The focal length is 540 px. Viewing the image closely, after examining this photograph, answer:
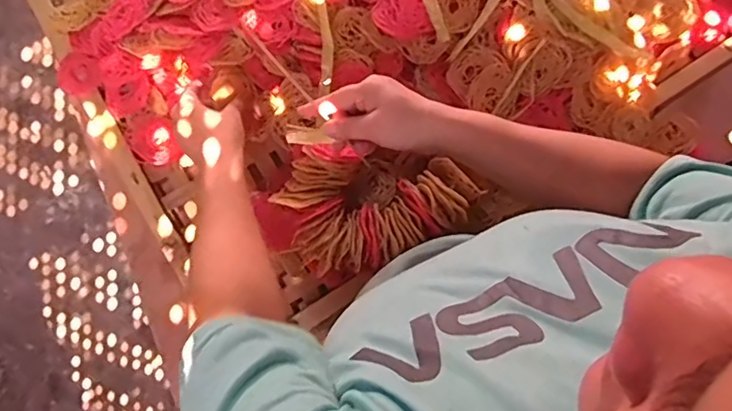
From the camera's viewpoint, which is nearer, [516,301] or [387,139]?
[516,301]

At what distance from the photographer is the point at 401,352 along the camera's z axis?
307 mm

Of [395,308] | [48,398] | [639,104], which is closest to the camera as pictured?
[395,308]

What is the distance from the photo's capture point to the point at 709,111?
0.716 meters

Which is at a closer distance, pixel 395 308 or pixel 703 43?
pixel 395 308

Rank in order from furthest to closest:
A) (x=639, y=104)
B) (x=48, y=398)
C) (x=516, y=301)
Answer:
1. (x=48, y=398)
2. (x=639, y=104)
3. (x=516, y=301)

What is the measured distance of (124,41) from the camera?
0.645 meters

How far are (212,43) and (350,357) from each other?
1.523 ft

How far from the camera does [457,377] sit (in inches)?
10.58

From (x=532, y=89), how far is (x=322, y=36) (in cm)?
25.1

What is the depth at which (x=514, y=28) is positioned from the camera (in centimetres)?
61.7

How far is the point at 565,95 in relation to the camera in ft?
2.083

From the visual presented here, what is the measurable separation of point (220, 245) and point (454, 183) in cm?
26.8

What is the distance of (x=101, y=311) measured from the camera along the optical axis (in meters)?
1.381

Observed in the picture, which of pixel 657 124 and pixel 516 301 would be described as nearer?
pixel 516 301

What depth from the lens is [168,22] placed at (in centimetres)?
65.1

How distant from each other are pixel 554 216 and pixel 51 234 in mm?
1403

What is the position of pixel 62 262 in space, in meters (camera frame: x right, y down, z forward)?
(-0.793, 0.149, 1.410)

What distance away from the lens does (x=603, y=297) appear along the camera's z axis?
301mm

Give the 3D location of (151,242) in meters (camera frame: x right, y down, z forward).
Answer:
(-0.260, 0.045, 0.653)

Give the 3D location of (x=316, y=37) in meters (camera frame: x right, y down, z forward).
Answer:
(-0.058, -0.196, 0.630)

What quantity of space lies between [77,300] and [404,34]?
118.6 cm

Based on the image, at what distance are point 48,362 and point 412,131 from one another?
1287mm
